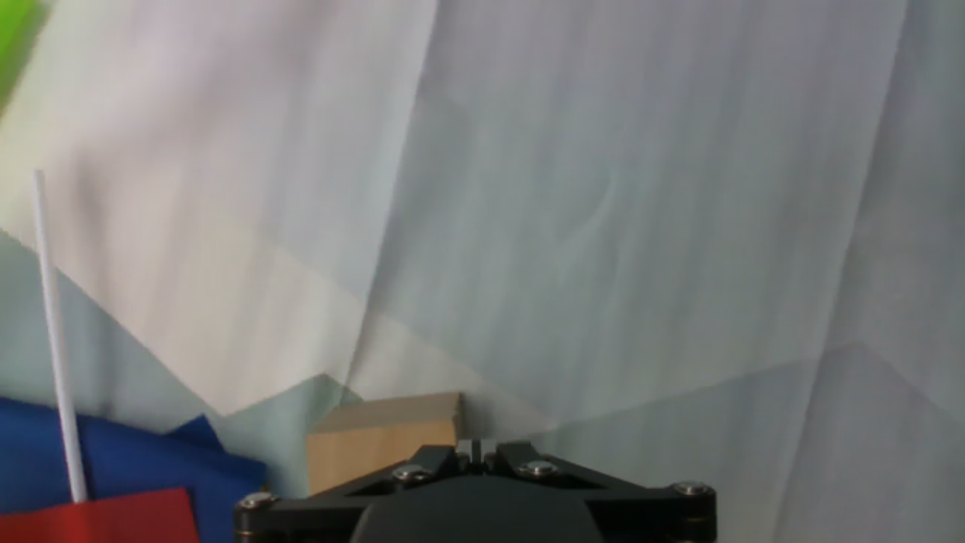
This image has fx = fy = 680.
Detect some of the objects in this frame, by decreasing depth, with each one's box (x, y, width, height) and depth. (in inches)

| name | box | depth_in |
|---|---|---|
| bright green object | [0, 0, 45, 115] | 12.3 |
| wooden block | [306, 392, 157, 101] | 10.1 |

